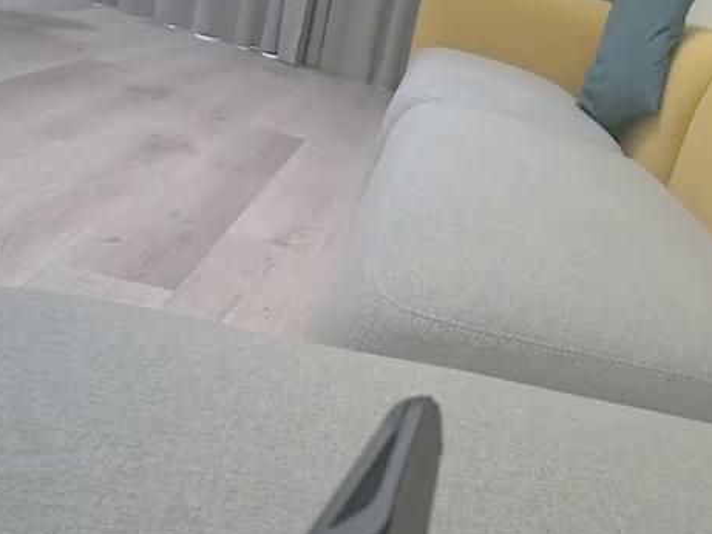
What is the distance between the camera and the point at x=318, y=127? ~272.2 cm.
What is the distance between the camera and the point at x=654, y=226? ~100.9 cm.
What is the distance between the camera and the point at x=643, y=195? ~123.9 cm.
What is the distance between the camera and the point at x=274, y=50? ~380.1 cm.
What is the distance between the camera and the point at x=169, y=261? ~146.9 cm.
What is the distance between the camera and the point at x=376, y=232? ~82.7 cm.
